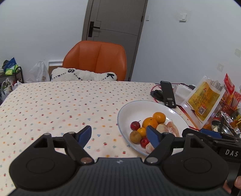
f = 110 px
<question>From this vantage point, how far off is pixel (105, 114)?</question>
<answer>32.4 centimeters.</answer>
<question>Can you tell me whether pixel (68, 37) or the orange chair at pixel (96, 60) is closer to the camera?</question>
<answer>The orange chair at pixel (96, 60).</answer>
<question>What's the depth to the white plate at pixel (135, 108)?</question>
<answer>32.7 centimeters.</answer>
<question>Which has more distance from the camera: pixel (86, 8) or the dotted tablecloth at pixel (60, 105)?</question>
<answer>Pixel (86, 8).</answer>
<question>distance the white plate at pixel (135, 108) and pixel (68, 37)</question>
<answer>153.4 centimeters.</answer>
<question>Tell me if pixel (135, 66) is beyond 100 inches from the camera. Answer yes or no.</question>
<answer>No.</answer>
